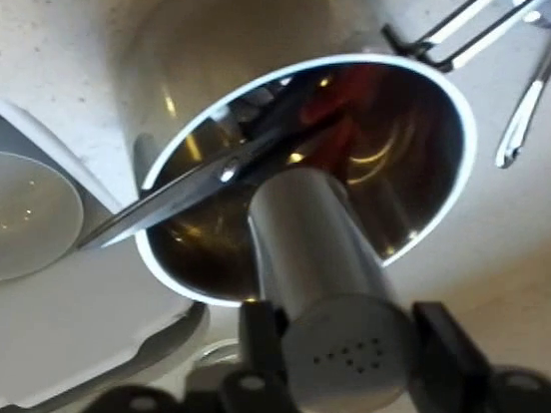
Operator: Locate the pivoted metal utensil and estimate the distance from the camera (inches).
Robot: (187, 195), 13.5 inches
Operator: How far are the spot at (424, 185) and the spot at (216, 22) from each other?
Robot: ~5.9 inches.
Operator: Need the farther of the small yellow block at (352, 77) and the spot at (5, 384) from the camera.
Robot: Small yellow block not visible.
